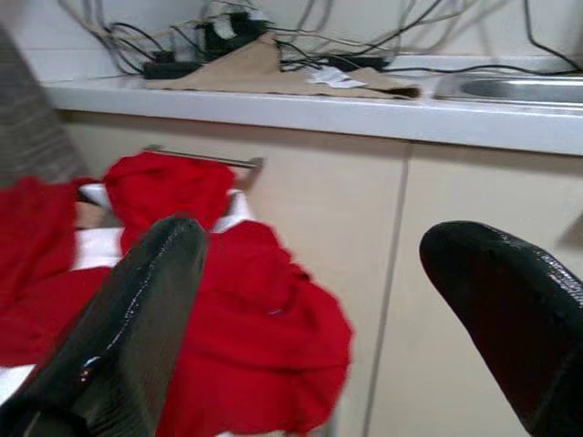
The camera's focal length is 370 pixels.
Q1. So how far away from us is the red cloth seen at [254, 337] in this picture in centimetres?
A1. In camera coordinates, the red cloth seen at [254, 337] has a depth of 24.3 centimeters.

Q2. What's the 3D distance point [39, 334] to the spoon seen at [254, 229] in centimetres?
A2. I can't tell, because I don't see any spoon.

Q3. Let me know the depth of point [136, 214]. Give it in centimetres.
A3. Point [136, 214] lies at roughly 36.1 centimeters from the camera.

